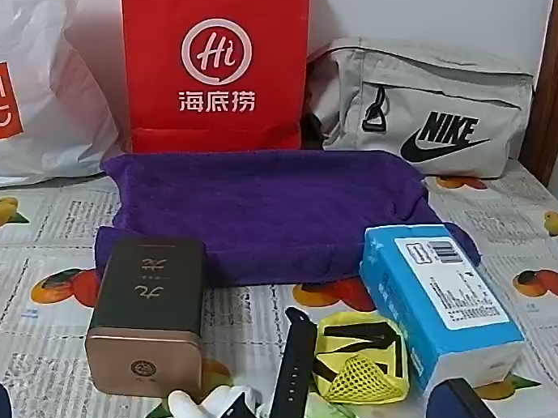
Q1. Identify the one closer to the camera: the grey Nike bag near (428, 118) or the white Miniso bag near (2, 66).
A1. the white Miniso bag

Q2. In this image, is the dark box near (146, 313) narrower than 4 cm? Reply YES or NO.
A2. NO

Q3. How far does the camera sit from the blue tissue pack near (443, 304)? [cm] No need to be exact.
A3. 36 cm

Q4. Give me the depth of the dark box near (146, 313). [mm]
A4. 345 mm

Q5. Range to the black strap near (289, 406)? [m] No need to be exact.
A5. 0.30 m

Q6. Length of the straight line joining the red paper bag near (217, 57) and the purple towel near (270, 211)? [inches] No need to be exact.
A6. 8 in

